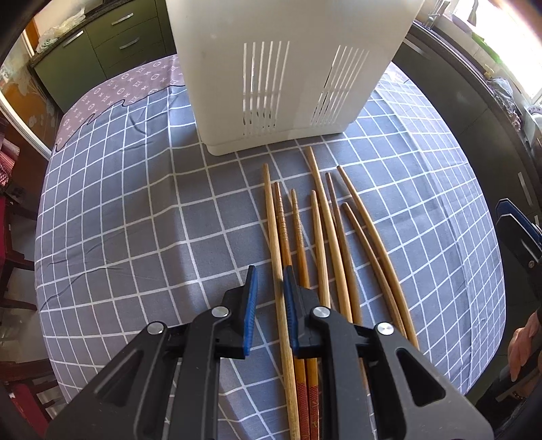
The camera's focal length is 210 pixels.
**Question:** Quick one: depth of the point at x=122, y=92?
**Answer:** 18.3 centimeters.

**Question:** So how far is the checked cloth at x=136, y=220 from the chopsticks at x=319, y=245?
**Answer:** 13.9 centimeters.

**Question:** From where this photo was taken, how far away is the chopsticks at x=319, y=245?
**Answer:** 14.0 centimeters.

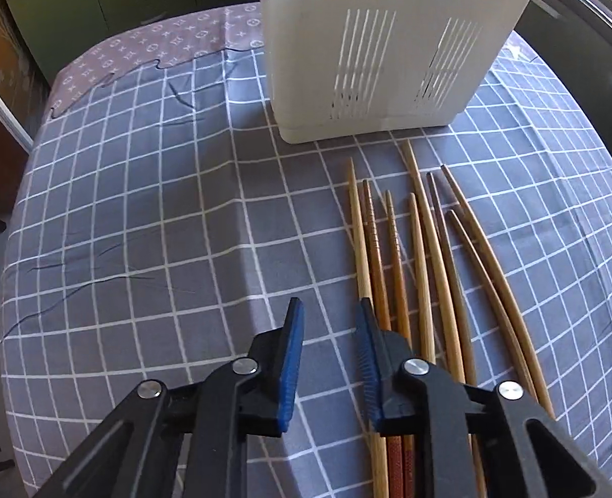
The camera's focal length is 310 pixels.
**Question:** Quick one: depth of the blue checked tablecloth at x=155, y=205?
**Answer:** 17.3 centimeters.

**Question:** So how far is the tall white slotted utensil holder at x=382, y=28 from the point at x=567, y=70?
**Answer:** 72.8 centimeters.

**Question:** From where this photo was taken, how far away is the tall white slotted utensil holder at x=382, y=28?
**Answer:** 11.2 centimeters.

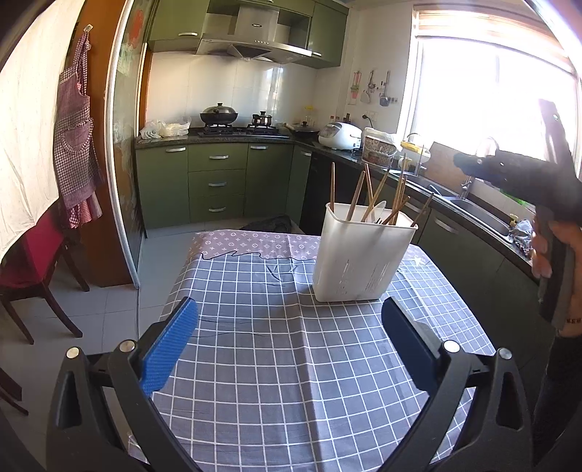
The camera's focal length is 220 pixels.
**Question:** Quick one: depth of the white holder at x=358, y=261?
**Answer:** 32.4 centimeters.

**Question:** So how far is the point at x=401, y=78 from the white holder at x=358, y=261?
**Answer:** 177.2 centimeters.

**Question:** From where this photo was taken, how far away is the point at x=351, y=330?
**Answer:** 31.9 centimeters.

